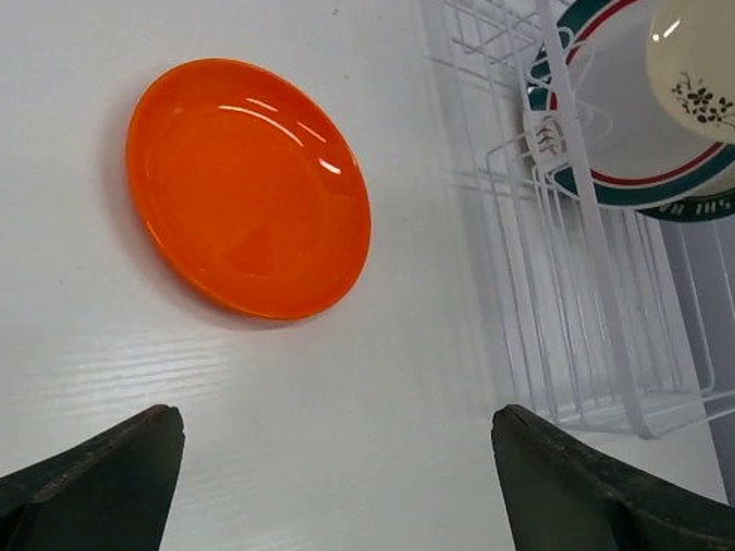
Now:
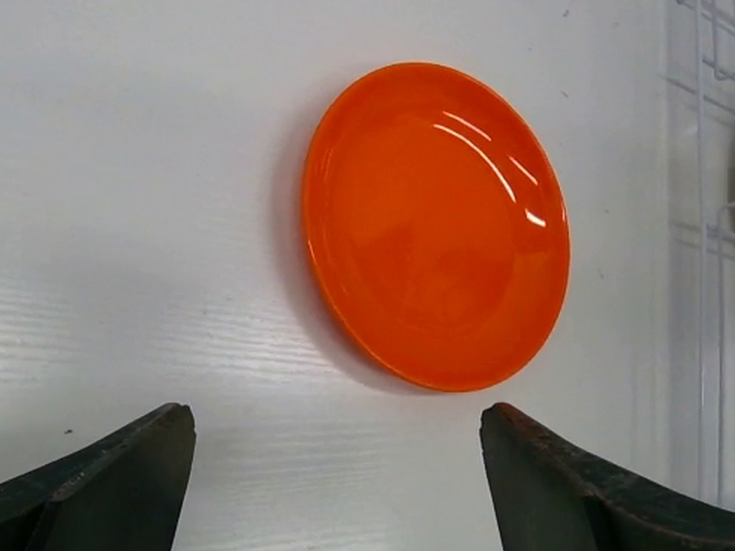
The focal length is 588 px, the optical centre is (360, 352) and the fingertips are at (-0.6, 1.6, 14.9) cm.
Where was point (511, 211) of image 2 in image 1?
[310, 165]
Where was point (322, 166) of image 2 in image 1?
[144, 165]
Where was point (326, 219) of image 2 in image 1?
[161, 211]
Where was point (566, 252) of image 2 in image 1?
[363, 190]
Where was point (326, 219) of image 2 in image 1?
[161, 211]
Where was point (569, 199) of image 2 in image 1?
[359, 152]
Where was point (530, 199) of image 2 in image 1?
[323, 154]
